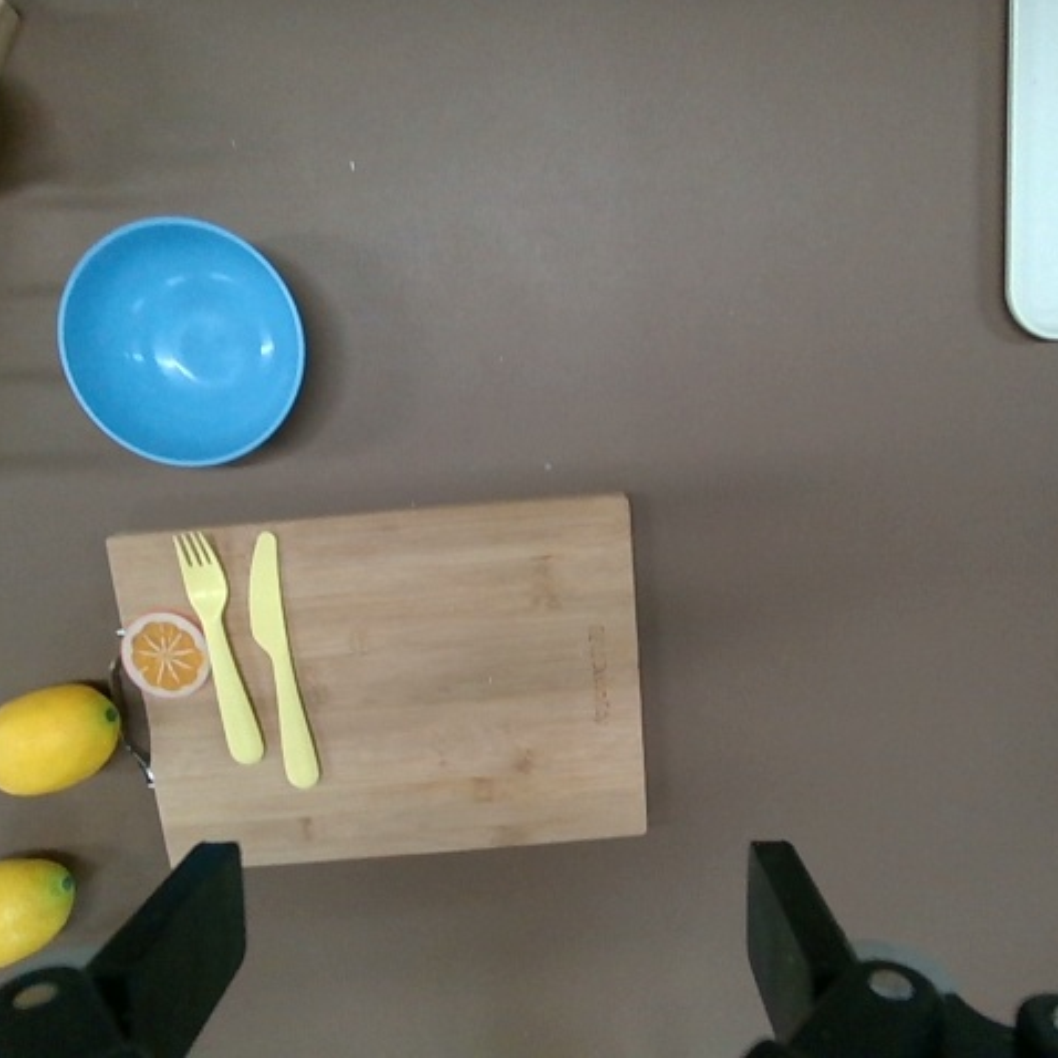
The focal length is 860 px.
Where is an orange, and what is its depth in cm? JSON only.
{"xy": [162, 647], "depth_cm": 55.0}
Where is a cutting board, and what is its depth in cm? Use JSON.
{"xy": [463, 638], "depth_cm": 55.7}
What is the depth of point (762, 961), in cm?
13.9
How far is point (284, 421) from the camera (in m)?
0.54
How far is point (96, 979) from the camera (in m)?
0.11
